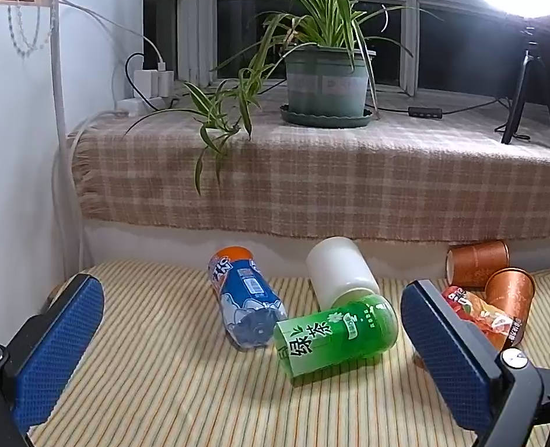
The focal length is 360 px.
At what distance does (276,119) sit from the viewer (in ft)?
1.807

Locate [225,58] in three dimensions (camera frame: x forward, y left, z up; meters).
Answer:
(1.134, 0.167, 0.568)

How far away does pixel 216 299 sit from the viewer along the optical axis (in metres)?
0.456

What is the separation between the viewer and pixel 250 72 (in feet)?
1.337

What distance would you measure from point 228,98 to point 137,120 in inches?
8.31

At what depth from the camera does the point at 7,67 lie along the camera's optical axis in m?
0.320

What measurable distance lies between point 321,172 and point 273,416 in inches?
11.42

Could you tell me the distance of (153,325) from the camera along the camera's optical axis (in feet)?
1.305

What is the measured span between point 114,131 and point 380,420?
0.498 m

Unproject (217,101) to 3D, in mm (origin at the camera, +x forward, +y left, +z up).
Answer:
(415, 69, 148)

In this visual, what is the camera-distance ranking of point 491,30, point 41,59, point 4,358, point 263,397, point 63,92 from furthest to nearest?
point 491,30, point 63,92, point 41,59, point 263,397, point 4,358

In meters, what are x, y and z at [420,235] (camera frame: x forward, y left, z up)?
(0.468, -0.201, -0.020)

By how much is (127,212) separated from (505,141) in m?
0.587

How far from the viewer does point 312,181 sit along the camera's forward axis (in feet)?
1.480

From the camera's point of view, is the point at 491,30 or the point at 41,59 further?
the point at 491,30

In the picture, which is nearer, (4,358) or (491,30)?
(4,358)

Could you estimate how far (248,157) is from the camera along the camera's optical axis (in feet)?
1.465

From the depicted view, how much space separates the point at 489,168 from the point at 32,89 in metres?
0.631

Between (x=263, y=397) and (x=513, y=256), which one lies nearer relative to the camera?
(x=263, y=397)

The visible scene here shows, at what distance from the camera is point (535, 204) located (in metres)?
0.434

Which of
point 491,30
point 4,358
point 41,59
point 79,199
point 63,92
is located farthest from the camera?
point 491,30

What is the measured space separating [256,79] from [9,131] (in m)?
0.323

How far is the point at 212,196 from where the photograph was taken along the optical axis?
47.2 cm
